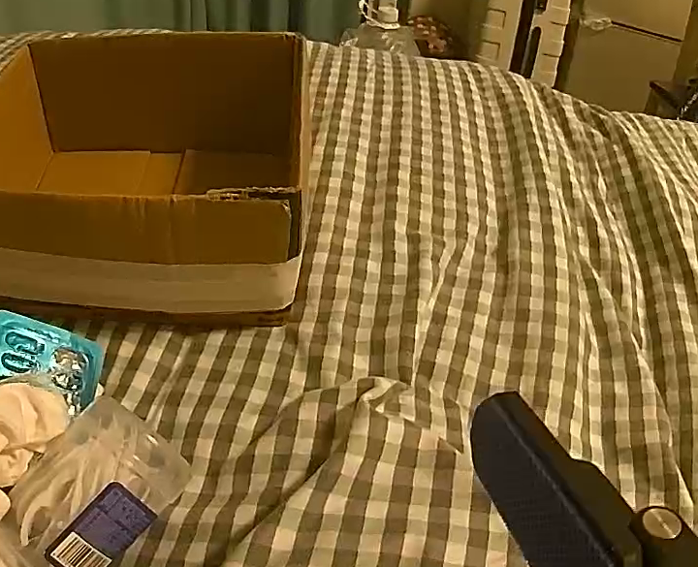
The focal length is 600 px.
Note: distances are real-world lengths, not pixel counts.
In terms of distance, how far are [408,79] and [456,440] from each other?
0.400 metres

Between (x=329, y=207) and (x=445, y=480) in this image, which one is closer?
(x=445, y=480)

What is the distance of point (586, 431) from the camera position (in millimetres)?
343

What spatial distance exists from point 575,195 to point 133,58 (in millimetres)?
388

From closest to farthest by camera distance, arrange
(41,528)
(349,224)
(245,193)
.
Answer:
(41,528) → (245,193) → (349,224)

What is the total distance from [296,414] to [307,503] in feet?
0.186

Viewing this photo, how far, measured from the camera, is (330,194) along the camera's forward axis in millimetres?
457

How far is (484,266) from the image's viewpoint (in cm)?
42.6

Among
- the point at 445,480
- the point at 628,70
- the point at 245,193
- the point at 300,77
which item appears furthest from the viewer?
the point at 628,70

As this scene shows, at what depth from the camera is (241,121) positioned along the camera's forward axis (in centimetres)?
46.2

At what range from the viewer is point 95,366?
322mm

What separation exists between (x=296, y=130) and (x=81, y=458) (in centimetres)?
22.3

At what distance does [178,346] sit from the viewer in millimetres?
361

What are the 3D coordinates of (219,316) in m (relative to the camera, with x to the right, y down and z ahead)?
(-0.078, 0.020, 0.357)

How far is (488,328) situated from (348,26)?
6.855ft

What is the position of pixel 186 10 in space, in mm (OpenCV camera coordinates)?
(-614, -1079, 2123)

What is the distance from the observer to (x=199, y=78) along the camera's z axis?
42.9cm

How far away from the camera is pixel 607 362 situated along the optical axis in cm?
38.0

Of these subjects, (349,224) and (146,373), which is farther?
(349,224)

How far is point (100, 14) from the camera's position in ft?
4.798

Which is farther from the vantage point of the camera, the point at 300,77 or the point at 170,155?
the point at 170,155

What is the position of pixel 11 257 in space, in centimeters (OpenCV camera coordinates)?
(-19.4, -1.2, 30.7)

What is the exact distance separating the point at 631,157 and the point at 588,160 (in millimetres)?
45
